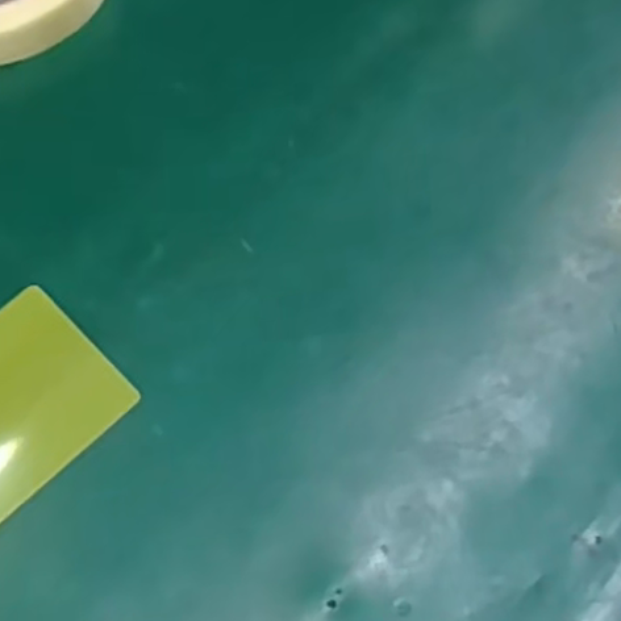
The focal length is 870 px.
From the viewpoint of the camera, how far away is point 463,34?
38.7 centimetres

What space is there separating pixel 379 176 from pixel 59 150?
0.137m

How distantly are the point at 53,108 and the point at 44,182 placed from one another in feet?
0.132

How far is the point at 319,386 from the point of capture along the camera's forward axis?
326 millimetres

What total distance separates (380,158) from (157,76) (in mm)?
109

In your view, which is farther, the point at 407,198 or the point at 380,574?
the point at 407,198

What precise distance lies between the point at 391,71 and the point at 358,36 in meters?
0.026

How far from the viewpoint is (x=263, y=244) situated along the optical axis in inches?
13.68

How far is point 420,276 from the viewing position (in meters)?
0.339

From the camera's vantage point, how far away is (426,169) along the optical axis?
359 mm

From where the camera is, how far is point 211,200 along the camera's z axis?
356 mm

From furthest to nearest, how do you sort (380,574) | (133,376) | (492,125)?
(492,125) → (133,376) → (380,574)

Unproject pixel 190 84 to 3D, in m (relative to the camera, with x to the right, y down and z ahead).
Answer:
(-0.054, -0.101, 0.382)

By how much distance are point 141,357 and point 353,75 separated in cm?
15.7

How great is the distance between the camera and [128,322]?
1.093 feet

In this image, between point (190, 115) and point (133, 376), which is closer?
point (133, 376)

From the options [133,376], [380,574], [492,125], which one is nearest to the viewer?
[380,574]

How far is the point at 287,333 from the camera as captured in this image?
0.333m

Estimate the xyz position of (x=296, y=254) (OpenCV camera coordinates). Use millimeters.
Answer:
(-6, -23, 345)

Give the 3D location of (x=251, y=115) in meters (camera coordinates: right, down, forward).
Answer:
(-0.026, -0.086, 0.375)

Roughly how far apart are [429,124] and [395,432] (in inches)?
5.26

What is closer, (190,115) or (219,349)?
(219,349)

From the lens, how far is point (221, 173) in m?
0.362
